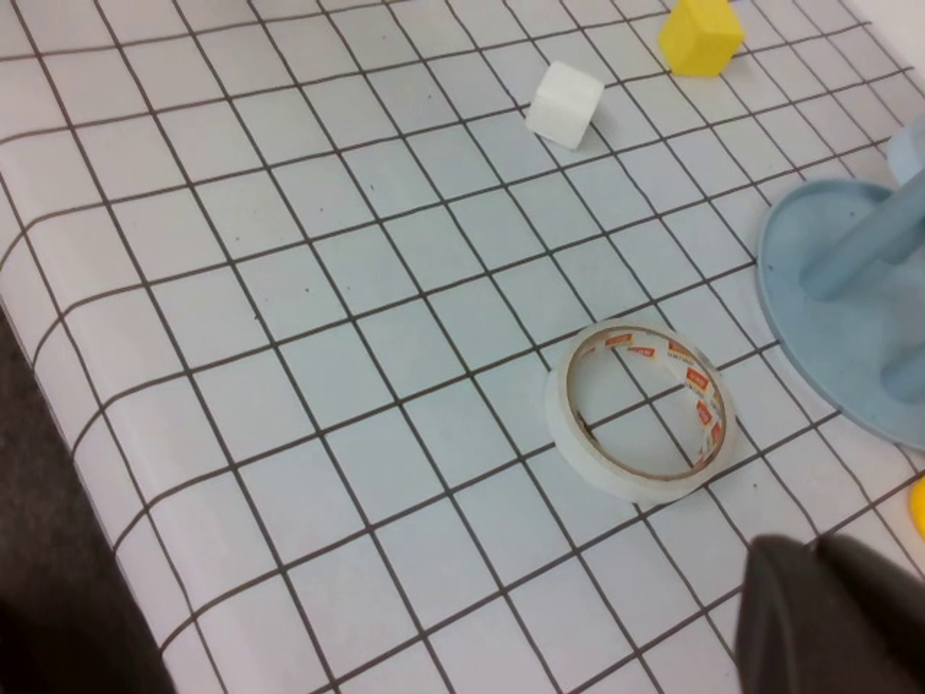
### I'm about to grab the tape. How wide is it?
Close to 9.3 cm.

